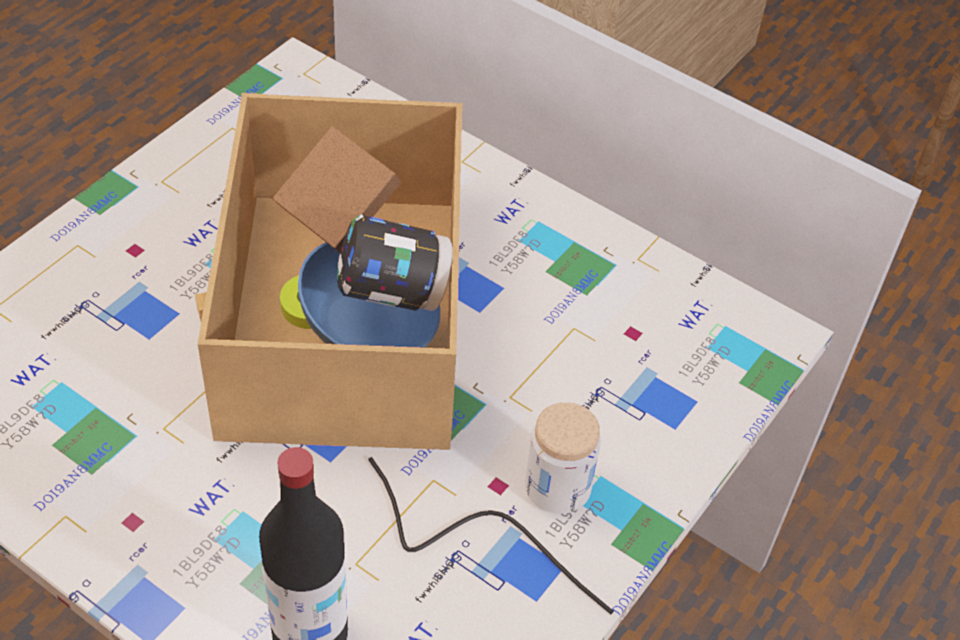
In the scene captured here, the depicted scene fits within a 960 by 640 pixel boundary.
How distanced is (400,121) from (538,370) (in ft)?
1.119

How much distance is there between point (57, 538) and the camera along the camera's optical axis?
1.436 meters

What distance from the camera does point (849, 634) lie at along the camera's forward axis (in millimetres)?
2207

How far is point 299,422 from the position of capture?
149.4 centimetres

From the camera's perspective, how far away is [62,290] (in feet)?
5.411

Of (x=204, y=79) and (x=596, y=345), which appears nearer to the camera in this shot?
(x=596, y=345)

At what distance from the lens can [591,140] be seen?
6.165 ft

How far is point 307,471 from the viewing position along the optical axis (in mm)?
1147

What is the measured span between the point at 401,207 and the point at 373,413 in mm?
372

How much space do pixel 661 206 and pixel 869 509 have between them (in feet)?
2.616

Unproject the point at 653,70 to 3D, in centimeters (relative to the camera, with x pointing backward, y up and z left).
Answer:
(-173.2, 31.1, -21.6)

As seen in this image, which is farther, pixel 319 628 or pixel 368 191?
pixel 368 191

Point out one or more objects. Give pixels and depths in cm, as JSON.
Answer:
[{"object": "box", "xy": [336, 187], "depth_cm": 154.0}, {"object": "bottle", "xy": [303, 557], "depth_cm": 121.0}]

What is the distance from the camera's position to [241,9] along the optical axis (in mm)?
3131

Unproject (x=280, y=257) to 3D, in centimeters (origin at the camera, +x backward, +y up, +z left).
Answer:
(-169.7, 7.6, 24.4)

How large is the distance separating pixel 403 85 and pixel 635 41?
628 mm

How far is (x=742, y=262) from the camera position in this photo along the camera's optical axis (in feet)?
6.057

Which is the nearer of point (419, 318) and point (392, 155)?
point (419, 318)
